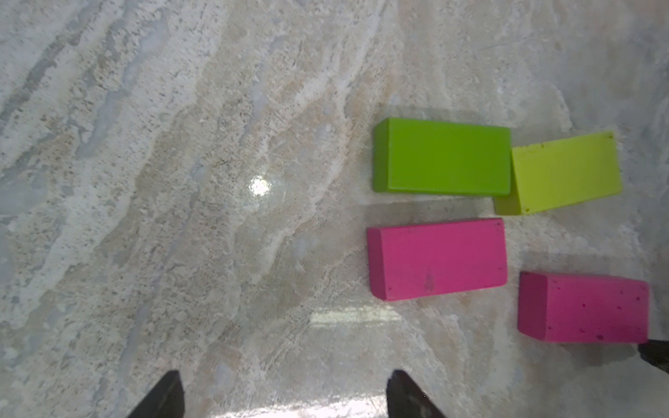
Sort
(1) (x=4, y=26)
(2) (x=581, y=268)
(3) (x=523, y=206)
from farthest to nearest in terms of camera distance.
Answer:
(2) (x=581, y=268)
(3) (x=523, y=206)
(1) (x=4, y=26)

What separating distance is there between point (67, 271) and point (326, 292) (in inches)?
4.17

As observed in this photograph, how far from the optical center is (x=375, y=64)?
15.5cm

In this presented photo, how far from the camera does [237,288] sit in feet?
0.441

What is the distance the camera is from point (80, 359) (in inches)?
4.52

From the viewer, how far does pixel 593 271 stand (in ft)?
0.640

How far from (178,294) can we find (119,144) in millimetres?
62

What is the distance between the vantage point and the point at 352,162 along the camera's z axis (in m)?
0.152

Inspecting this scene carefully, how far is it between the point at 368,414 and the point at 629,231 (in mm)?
170

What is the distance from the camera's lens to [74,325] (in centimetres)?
11.4

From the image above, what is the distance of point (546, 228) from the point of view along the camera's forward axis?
18.6 cm

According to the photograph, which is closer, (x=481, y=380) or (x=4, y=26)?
(x=4, y=26)

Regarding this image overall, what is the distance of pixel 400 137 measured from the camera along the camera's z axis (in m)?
0.143

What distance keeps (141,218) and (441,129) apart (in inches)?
5.19

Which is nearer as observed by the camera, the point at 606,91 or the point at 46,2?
the point at 46,2

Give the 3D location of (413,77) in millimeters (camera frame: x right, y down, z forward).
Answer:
(36, -59, 162)

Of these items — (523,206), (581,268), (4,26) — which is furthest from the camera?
(581,268)

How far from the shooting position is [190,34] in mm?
128

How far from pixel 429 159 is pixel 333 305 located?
7.3 cm

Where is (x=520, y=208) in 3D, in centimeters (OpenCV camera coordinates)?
(8.3, 0.0, 16.2)

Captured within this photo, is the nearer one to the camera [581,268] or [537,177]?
[537,177]

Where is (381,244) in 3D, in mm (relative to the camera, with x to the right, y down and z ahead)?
(18, 14, 140)

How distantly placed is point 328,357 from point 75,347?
103 mm
